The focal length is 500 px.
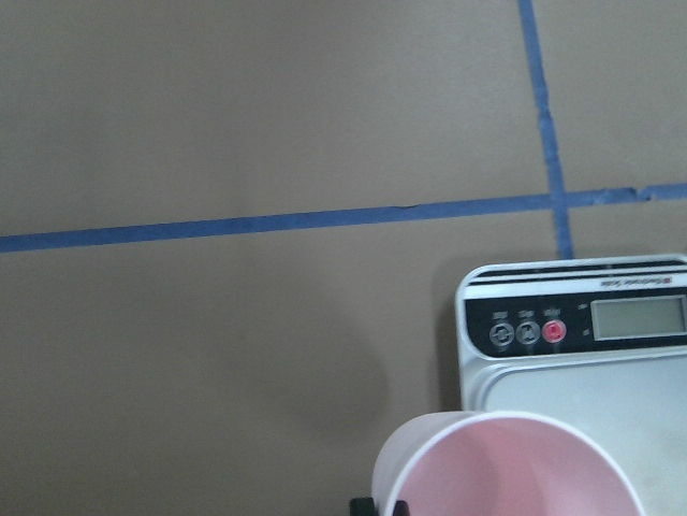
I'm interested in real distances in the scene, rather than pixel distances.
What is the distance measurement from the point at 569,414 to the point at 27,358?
30.6cm

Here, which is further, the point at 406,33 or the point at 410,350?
the point at 406,33

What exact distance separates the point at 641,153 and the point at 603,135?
0.086 feet

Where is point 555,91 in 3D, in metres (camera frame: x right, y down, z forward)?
(0.137, -0.109, 0.323)

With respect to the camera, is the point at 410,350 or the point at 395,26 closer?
the point at 410,350

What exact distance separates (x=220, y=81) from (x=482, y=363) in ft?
0.769

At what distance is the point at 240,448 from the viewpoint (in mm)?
281

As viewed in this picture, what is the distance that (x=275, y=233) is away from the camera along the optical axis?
302mm

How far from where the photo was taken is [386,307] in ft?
0.973

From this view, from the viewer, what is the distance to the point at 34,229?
11.82 inches

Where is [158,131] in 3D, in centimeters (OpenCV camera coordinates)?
(-11.6, -8.1, 31.1)

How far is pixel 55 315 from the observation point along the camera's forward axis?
0.293 m

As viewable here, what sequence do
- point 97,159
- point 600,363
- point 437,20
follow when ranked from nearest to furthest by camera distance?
point 600,363 < point 97,159 < point 437,20

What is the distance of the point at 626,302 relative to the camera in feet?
0.921

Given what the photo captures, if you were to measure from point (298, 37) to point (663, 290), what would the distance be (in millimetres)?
269

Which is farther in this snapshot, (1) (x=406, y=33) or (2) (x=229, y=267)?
(1) (x=406, y=33)

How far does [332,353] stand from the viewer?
29.2cm

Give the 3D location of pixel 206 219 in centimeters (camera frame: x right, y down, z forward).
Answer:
(-8.3, -2.5, 30.3)

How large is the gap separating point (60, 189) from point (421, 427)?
0.828 feet

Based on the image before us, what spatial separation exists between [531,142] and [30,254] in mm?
315

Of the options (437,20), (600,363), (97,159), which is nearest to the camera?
(600,363)

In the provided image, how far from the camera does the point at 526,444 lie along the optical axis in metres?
0.212

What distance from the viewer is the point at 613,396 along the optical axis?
0.269 m
